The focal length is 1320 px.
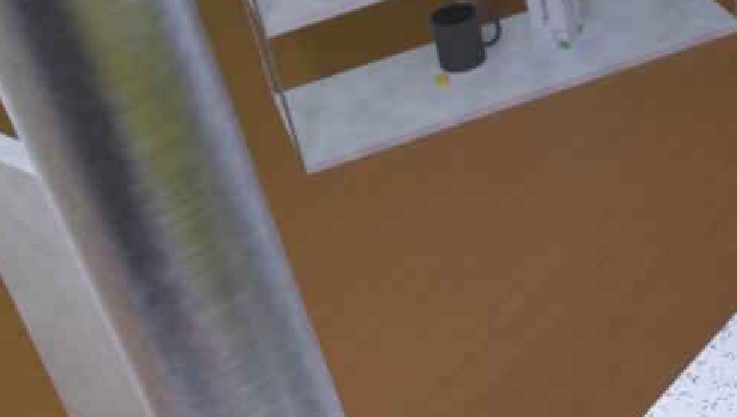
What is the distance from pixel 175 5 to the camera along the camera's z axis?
0.243 m

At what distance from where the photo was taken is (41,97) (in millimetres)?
240

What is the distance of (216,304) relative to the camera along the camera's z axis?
10.50 inches

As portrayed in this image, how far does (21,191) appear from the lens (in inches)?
61.25

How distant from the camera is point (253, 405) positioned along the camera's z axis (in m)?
0.281

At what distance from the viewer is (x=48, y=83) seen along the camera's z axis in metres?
0.237

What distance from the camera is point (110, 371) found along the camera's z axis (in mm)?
1696

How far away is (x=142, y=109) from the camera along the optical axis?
24.3cm

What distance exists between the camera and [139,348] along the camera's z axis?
0.898 ft
